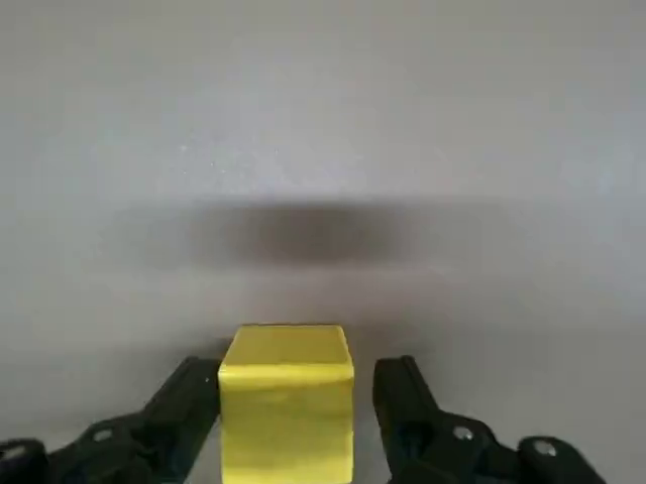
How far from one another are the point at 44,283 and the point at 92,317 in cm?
2.5

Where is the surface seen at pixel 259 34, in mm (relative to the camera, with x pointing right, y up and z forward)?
(-29, 91, 167)

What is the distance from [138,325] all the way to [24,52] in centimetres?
12.5

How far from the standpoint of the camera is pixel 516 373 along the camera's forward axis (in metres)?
0.19

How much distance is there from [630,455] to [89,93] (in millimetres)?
312

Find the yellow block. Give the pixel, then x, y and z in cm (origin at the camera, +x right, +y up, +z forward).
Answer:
(288, 398), at (-1.2, -5.0, 12.8)

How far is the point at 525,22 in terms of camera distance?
0.570 ft

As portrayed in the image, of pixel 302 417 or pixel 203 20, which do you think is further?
pixel 203 20

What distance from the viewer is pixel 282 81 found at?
0.557ft

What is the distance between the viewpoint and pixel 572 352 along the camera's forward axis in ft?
0.63

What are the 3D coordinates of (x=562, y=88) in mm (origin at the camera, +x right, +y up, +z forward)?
(109, 73, 178)

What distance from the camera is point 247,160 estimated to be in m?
0.17

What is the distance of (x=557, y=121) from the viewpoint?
17.9 cm

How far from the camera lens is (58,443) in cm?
18.0

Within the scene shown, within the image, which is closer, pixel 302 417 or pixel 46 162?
pixel 302 417

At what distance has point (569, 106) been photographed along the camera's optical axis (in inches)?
7.04

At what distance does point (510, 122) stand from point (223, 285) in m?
0.15

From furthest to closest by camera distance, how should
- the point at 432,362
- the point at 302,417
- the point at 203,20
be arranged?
the point at 432,362 → the point at 203,20 → the point at 302,417
